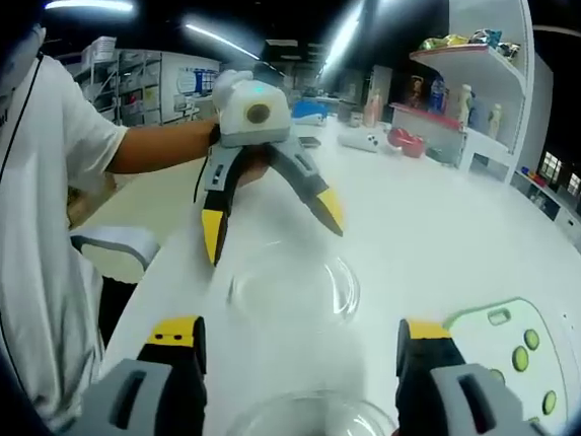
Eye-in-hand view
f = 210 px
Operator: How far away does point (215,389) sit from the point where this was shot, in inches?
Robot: 4.0in
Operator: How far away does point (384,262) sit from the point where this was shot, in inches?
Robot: 8.3in
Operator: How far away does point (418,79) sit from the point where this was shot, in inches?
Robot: 33.5in
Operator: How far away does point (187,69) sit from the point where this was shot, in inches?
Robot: 177.6in
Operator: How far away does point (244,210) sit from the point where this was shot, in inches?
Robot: 11.0in
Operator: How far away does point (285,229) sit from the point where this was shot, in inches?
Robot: 9.9in
